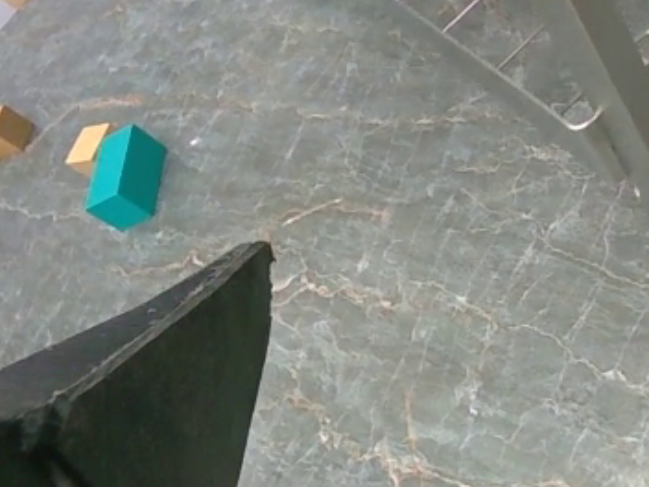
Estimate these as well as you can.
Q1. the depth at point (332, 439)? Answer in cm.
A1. 30.8 centimetres

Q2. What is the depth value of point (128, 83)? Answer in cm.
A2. 54.8 centimetres

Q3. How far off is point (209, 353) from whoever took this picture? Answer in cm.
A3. 11.8 centimetres

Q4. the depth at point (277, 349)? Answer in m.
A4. 0.347 metres

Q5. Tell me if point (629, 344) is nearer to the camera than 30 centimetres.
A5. yes

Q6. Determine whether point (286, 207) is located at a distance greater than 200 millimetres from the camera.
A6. yes

